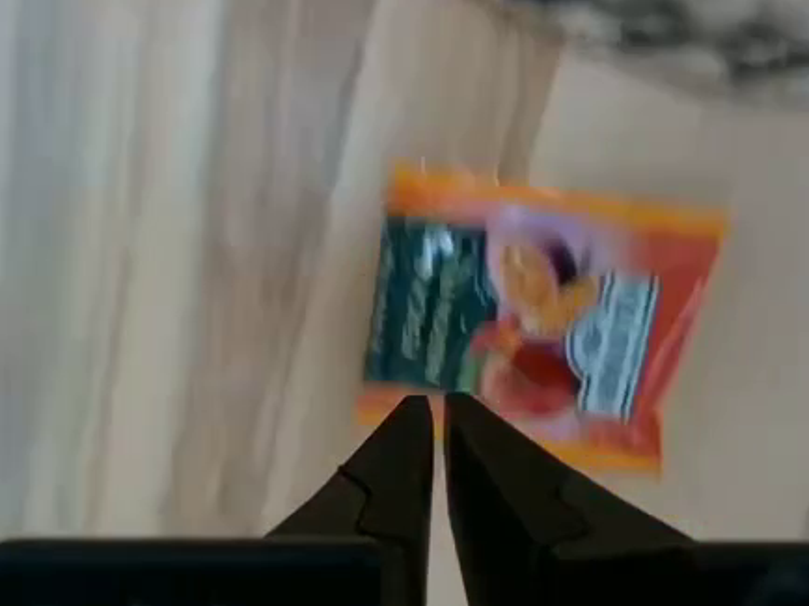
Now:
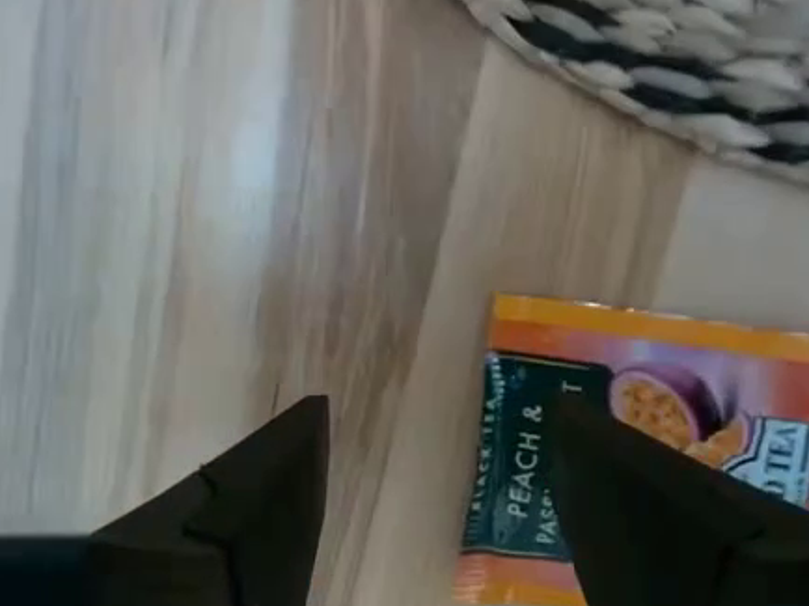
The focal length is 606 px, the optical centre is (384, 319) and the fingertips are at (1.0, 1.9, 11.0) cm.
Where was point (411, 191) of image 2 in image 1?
[324, 74]
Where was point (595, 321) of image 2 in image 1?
[478, 191]
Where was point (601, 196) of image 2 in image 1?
[484, 83]
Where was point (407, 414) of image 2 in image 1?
[322, 271]
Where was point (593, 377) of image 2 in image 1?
[474, 238]
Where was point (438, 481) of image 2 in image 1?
[346, 330]
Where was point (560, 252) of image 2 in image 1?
[449, 130]
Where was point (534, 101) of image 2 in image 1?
out of view
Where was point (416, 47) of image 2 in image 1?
out of view
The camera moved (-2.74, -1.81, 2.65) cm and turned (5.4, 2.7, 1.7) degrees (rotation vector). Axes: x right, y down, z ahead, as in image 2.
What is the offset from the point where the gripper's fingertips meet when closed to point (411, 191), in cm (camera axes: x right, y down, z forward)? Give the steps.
Match in image 1: (324, 74)
Lens distortion: small
Corrected for the turn = (324, 74) rotated by (-5.4, -2.7, -1.7) degrees = (291, 139)
Parallax in x = 291 - 411 = -120 px
Pixels from centre = 291 - 384 = -93 px
Depth = (focal length * move right - pixels from centre * move ahead) / parallax = (606 * (-2.74) - (-93) * 2.65) / (-120) = (-1660.44 - (-246.45)) / (-120) = -1413.99 / (-120) = 11.8 cm
Right of the camera = (x - centre x) * depth / focal length = (411 - 384) * 11.8 / 606 = 0.5 cm
Down from the camera = (y - centre y) * depth / focal length = (191 - 319) * 11.8 / 606 = -2.5 cm
From the fingertips = (right, down, depth) - fingertips = (0.5, -2.5, 11.8) - (1.0, 1.9, 11.0) = (-0.5, -4.4, 0.8) cm
Between the fingers? no
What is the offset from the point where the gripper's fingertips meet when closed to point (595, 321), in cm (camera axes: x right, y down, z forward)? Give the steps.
Match in image 1: (478, 191)
Lens distortion: small
Corrected for the turn = (478, 191) rotated by (-5.4, -2.7, -1.7) degrees = (445, 248)
Parallax in x = 445 - 595 = -150 px
Pixels from centre = 445 - 384 = 61 px
Depth = (focal length * move right - pixels from centre * move ahead) / parallax = (606 * (-2.74) - 61 * 2.65) / (-150) = (-1660.44 - 161.65) / (-150) = -1822.09 / (-150) = 12.1 cm
Right of the camera = (x - centre x) * depth / focal length = (595 - 384) * 12.1 / 606 = 4.2 cm
Down from the camera = (y - centre y) * depth / focal length = (321 - 319) * 12.1 / 606 = 0.0 cm
From the fingertips = (right, down, depth) - fingertips = (4.2, 0.0, 12.1) - (1.0, 1.9, 11.0) = (3.2, -1.9, 1.1) cm
Between the fingers? no
